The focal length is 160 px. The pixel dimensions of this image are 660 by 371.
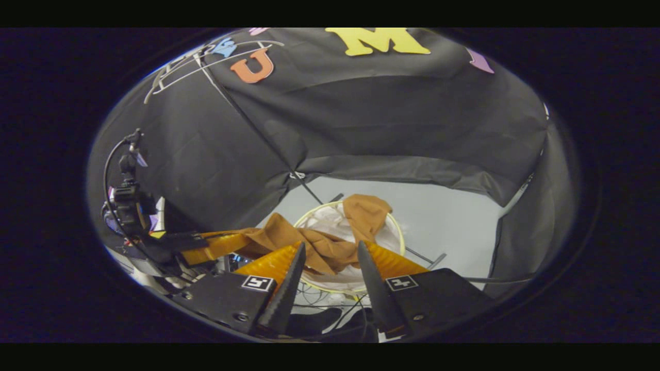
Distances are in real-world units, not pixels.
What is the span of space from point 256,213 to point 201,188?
0.584 metres

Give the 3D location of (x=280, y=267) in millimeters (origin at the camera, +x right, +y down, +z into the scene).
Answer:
(-38, 60, 103)

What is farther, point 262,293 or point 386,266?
point 386,266

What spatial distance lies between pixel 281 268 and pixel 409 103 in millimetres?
738

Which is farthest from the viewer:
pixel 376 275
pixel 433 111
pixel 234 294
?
pixel 433 111

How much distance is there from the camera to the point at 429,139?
0.606m

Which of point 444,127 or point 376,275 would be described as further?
point 444,127

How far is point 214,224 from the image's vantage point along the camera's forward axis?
3.532 feet

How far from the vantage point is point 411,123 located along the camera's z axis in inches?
22.61

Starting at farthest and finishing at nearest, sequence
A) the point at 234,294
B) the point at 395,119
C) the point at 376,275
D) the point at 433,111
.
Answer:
the point at 395,119 > the point at 433,111 > the point at 376,275 > the point at 234,294

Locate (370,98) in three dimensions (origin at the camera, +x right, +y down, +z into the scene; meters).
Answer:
(0.183, -0.512, 0.540)

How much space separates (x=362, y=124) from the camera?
0.739m

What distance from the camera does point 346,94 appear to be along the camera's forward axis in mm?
569

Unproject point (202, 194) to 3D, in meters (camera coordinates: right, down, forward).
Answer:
(-0.977, -0.029, 0.870)

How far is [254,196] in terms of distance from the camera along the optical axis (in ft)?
3.845

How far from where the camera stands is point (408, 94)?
0.418 m

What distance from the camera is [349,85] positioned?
504mm

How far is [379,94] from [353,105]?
0.531 ft

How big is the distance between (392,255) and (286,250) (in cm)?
9.6

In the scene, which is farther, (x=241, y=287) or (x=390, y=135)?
(x=390, y=135)

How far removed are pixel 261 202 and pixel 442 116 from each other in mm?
1424

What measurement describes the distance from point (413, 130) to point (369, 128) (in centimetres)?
24.4

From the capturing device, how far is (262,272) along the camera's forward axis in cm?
9.0
